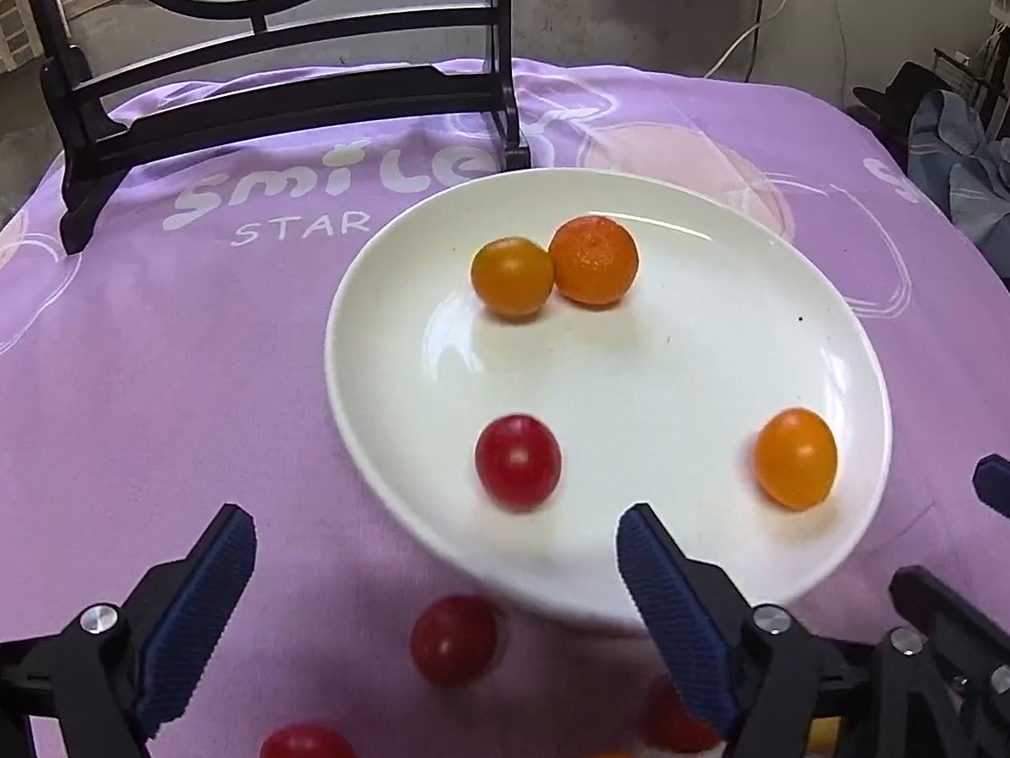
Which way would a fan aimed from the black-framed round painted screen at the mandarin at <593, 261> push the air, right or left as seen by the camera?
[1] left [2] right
2
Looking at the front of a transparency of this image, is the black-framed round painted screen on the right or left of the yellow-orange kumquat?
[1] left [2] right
1
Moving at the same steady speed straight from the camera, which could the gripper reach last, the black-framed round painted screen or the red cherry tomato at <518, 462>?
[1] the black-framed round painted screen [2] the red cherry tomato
1
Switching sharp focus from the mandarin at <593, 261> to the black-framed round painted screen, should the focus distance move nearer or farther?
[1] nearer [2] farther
2
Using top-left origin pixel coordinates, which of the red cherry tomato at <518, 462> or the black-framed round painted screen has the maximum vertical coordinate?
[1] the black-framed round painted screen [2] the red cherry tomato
2
